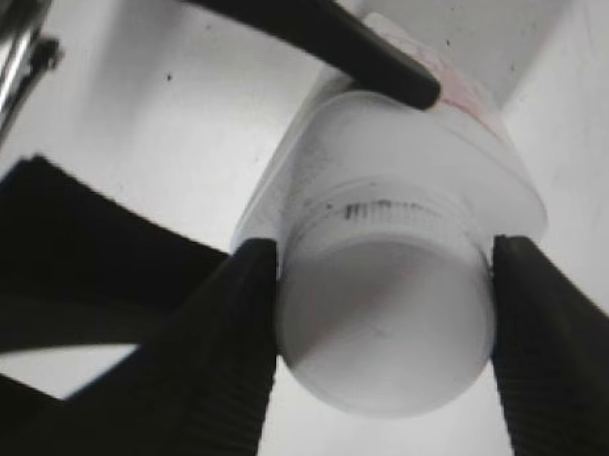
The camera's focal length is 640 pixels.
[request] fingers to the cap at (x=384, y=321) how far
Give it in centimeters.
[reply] 1.4cm.
